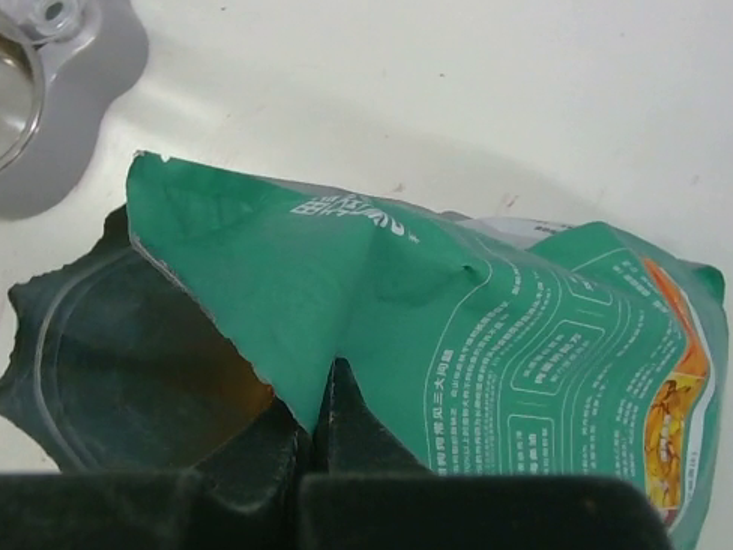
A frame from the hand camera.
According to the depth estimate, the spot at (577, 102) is 0.455 m from the camera.
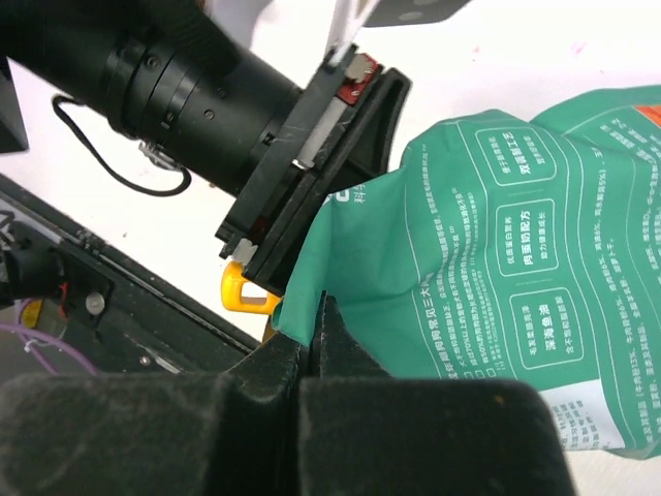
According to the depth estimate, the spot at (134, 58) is 0.141 m from the camera.
